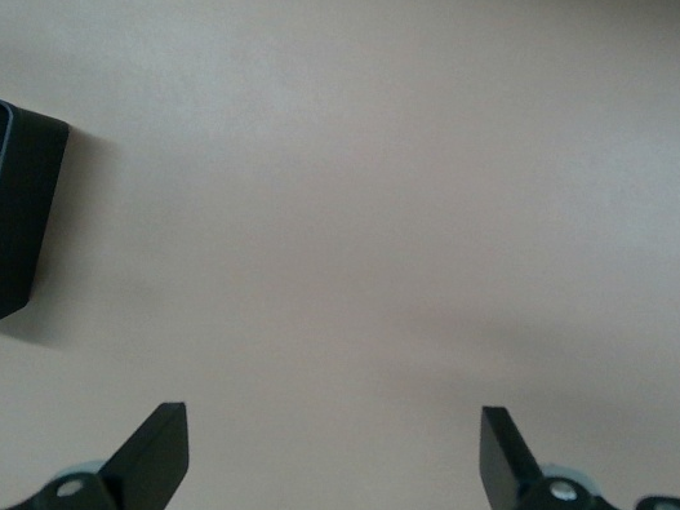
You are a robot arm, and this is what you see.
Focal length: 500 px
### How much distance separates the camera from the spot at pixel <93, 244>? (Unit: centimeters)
58.4 cm, roughly.

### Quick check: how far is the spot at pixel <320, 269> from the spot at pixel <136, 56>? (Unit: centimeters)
Looks like 30.9 cm.

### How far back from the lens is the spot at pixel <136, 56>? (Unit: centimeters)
Around 55.1 cm.

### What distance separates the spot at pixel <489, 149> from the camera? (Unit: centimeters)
Close to 53.7 cm.

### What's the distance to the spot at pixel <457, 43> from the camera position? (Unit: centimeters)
52.4 cm from the camera.

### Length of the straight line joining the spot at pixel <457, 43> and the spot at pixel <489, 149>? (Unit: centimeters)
Around 11.9 cm, point to point.

